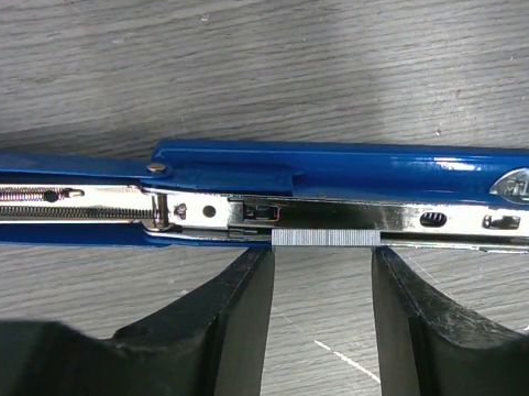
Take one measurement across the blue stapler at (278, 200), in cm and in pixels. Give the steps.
Real size ~ 3.5 cm
Endpoints: (278, 246), (280, 143)
Size in pixels = sqrt((280 - 278)**2 + (246 - 143)**2) = 103 px
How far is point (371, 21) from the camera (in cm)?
14.1
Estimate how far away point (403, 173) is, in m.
0.151
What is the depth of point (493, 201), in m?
0.144
